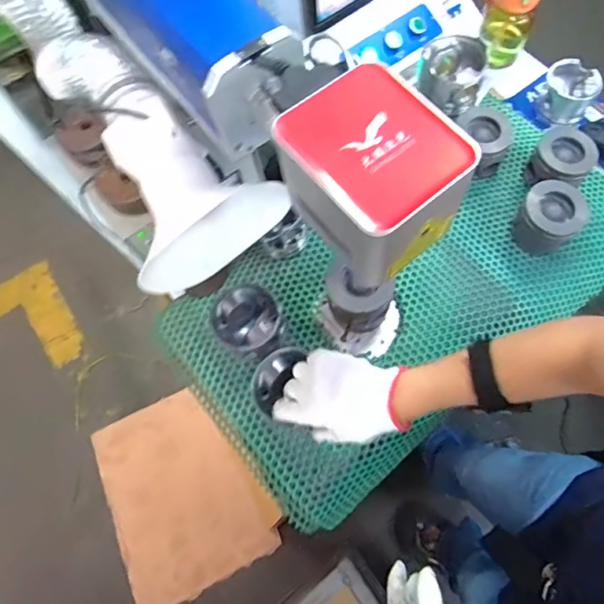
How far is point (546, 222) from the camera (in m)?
0.68
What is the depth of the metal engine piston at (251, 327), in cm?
65.1
